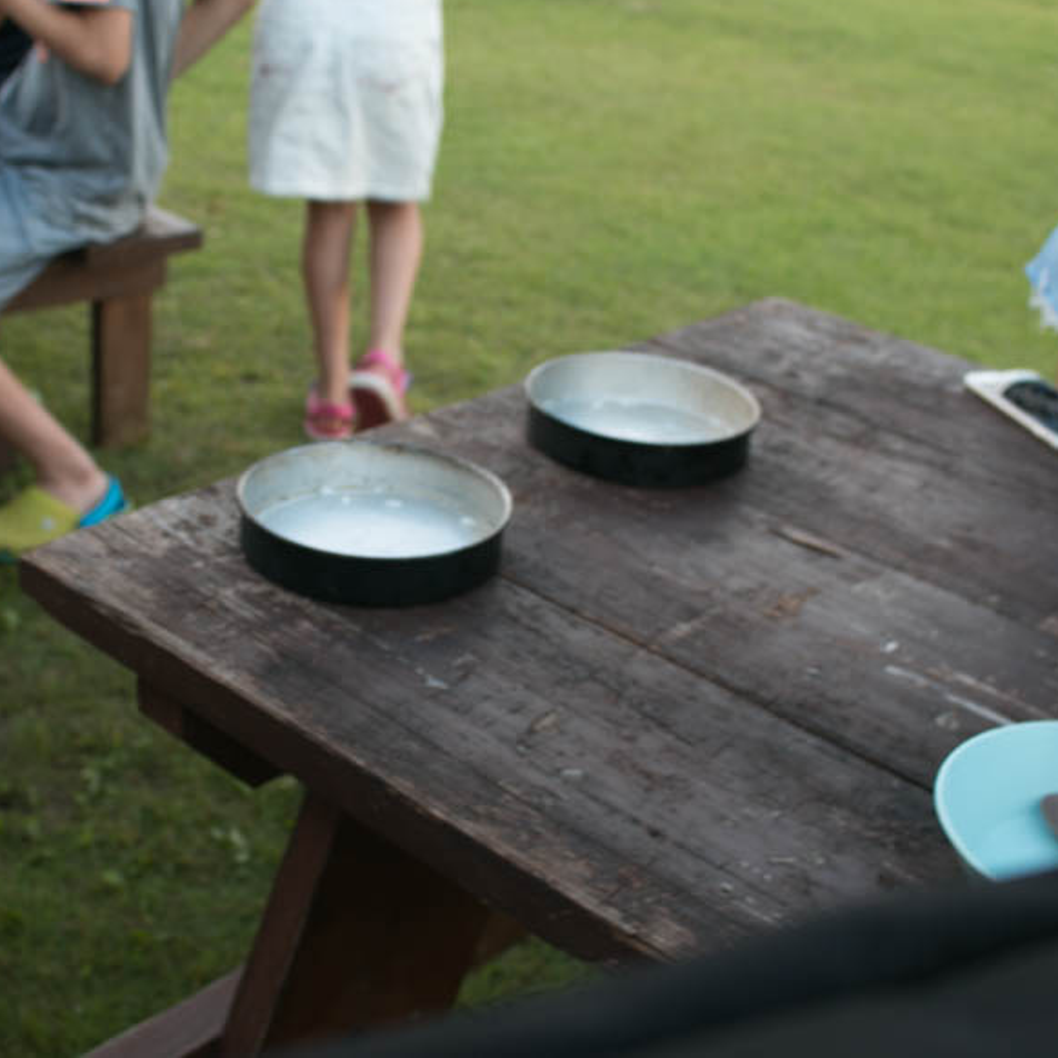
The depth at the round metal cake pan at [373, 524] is 1.93 m.
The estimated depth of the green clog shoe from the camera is 3.08 m.
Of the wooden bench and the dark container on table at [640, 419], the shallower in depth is the dark container on table.
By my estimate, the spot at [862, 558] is 1.98 m from the camera.
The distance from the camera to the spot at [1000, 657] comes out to 1.88 m.
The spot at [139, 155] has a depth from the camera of 3.11 m.
